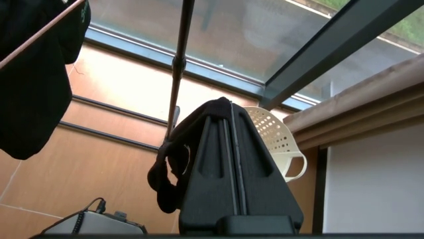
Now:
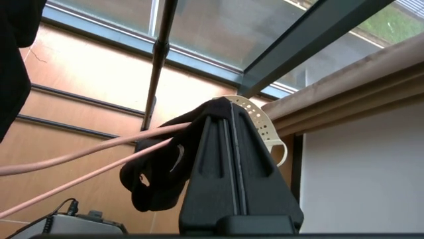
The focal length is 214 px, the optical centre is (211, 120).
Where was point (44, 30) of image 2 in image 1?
[85, 48]
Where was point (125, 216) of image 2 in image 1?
[148, 217]
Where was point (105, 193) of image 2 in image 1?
[130, 196]
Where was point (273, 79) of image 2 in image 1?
[295, 90]
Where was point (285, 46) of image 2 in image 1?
[305, 59]
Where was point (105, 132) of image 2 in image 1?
[133, 139]
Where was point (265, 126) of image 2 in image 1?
[285, 138]
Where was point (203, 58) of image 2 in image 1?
[226, 71]
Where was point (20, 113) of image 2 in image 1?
[62, 120]
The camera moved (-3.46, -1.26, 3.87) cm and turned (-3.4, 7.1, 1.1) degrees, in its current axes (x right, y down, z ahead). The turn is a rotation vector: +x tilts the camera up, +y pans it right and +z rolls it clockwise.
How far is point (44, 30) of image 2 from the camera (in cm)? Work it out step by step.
In image 1: (85, 48)
Lens distortion: too large to triangulate
Estimated depth ≈ 114.4 cm
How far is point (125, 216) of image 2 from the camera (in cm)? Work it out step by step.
In image 1: (148, 217)
Lens distortion: small
Corrected for the turn = (148, 217) rotated by (3.4, -7.1, -1.1) degrees = (122, 207)
Parallax in y = 207 - 216 = -9 px, too small to triangulate
Estimated depth ≈ 105.5 cm
